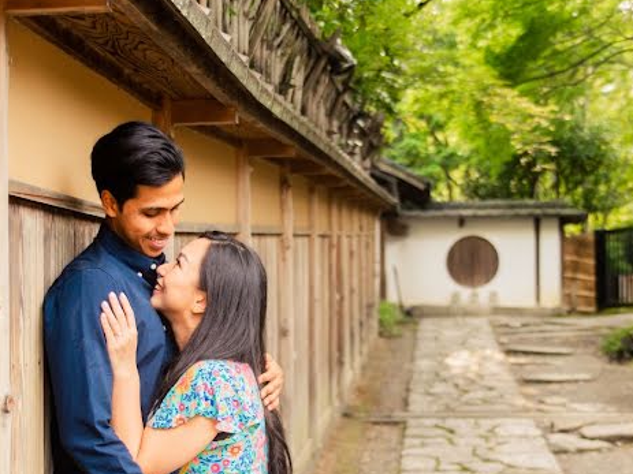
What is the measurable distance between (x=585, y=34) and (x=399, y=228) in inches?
412

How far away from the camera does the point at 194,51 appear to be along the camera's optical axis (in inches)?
126

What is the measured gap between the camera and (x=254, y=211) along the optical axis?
6537 mm

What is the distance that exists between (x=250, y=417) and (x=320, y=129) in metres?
5.38

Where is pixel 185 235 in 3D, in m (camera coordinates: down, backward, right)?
(0.00, -4.54, -0.64)

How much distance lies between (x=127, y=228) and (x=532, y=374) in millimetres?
12946

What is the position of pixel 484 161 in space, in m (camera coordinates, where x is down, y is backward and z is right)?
(-2.15, -26.87, 4.84)

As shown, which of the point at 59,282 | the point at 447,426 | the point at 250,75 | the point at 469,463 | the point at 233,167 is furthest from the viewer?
the point at 447,426

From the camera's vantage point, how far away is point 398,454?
978 centimetres

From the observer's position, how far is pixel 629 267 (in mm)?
23598

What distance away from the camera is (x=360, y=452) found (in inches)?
388

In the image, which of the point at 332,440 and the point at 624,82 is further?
the point at 624,82

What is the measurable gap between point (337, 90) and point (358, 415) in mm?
4964

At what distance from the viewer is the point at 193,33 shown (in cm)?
294

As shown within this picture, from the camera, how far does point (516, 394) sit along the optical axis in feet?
43.0

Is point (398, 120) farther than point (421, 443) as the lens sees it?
Yes

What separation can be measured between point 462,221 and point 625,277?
439 cm

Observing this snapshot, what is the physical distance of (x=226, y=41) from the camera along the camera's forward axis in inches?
135

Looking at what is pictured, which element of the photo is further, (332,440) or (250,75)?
(332,440)

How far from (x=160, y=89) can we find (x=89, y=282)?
1.65 m

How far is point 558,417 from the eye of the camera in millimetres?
11440

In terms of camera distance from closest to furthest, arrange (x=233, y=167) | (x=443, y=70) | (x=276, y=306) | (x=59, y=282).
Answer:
(x=59, y=282) < (x=233, y=167) < (x=276, y=306) < (x=443, y=70)

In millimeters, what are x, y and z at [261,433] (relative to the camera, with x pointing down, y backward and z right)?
(586, -2723, -163)
